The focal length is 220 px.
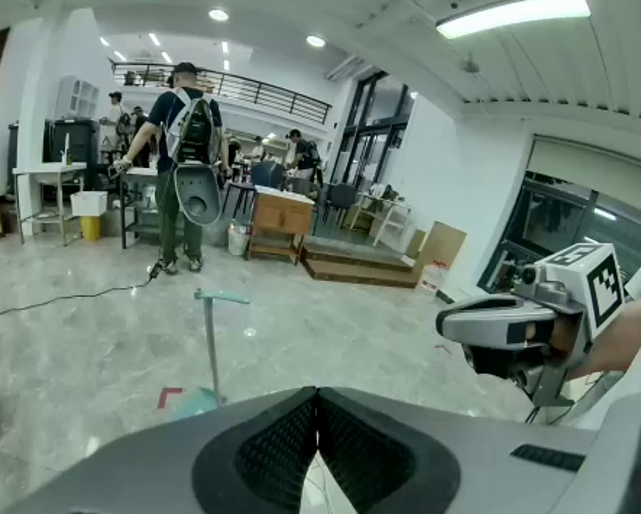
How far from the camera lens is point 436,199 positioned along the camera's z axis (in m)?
3.044

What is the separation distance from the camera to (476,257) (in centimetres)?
244.1

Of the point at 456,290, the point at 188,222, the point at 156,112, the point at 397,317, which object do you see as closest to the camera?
the point at 156,112

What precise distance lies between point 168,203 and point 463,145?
358.4 cm

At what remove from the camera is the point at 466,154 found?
263.5 centimetres

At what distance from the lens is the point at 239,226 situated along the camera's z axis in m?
2.203

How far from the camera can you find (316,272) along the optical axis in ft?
7.445

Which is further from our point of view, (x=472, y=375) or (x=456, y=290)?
(x=456, y=290)

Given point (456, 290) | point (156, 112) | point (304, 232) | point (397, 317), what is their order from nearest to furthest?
1. point (156, 112)
2. point (397, 317)
3. point (304, 232)
4. point (456, 290)

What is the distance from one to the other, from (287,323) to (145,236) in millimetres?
1983

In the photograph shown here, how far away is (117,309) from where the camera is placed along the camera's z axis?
1.041 m

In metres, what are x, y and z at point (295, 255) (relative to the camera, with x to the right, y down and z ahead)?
(-0.279, -0.019, 2.475)

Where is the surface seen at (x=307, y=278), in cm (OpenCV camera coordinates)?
(-13.3, 22.1, 221.9)

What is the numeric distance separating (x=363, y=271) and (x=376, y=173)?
9.853 ft

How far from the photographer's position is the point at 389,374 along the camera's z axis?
1226mm

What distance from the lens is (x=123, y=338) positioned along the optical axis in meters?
0.881

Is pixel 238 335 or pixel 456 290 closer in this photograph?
pixel 238 335

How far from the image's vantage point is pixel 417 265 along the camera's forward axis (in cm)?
314.7

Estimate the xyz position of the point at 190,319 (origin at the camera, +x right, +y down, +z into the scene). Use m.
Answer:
(-0.821, 0.378, 1.207)

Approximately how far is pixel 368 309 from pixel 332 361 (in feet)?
2.809

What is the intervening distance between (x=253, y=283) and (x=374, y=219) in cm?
281.7

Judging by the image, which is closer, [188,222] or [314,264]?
[188,222]

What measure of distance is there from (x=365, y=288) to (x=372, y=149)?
154.91 inches
